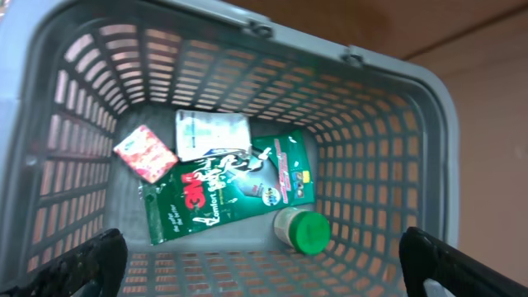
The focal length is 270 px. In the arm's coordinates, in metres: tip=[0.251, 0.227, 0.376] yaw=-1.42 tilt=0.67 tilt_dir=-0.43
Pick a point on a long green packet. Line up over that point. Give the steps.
Long green packet: at (215, 190)
Where the gripper would land: (174, 188)
Error right in the picture ≈ 0.065 m
Error up in the picture ≈ -0.004 m
Picture right, in the arm's axes = (cos(yaw), sin(yaw)) = (cos(-1.42), sin(-1.42)) = (0.150, -0.989)
Picture up, in the arm's axes = (-sin(yaw), cos(yaw)) = (0.989, 0.150)
Move = error right * picture right + error up * picture up = 0.065 * (0.150, -0.989) + (-0.004) * (0.989, 0.150) = (0.006, -0.065) m
New position = tip + move = (0.251, 0.227) + (0.006, -0.065) = (0.257, 0.162) m
Length of the move = sqrt(0.006^2 + (-0.065)^2) = 0.065 m
Lined up already (within 0.02 m)? 0.065 >= 0.02, so no
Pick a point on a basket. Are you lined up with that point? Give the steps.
Basket: at (110, 63)
Where the gripper would land: (174, 188)
Error right in the picture ≈ -0.080 m
Error up in the picture ≈ 0.134 m
Picture right, in the arm's axes = (cos(yaw), sin(yaw)) = (cos(-1.42), sin(-1.42)) = (0.150, -0.989)
Picture up, in the arm's axes = (-sin(yaw), cos(yaw)) = (0.989, 0.150)
Move = error right * picture right + error up * picture up = -0.080 * (0.150, -0.989) + 0.134 * (0.989, 0.150) = (0.121, 0.099) m
New position = tip + move = (0.251, 0.227) + (0.121, 0.099) = (0.372, 0.326) m
Length of the move = sqrt(0.121^2 + 0.099^2) = 0.156 m
Lined up (within 0.02 m)? 0.156 >= 0.02, so no
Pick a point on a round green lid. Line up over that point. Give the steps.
Round green lid: at (308, 234)
Where the gripper would land: (174, 188)
Error right in the picture ≈ 0.197 m
Error up in the picture ≈ -0.069 m
Picture right, in the arm's axes = (cos(yaw), sin(yaw)) = (cos(-1.42), sin(-1.42)) = (0.150, -0.989)
Picture up, in the arm's axes = (-sin(yaw), cos(yaw)) = (0.989, 0.150)
Move = error right * picture right + error up * picture up = 0.197 * (0.150, -0.989) + (-0.069) * (0.989, 0.150) = (-0.039, -0.205) m
New position = tip + move = (0.251, 0.227) + (-0.039, -0.205) = (0.212, 0.022) m
Length of the move = sqrt((-0.039)^2 + (-0.205)^2) = 0.209 m
Lined up already (within 0.02 m)? 0.209 >= 0.02, so no
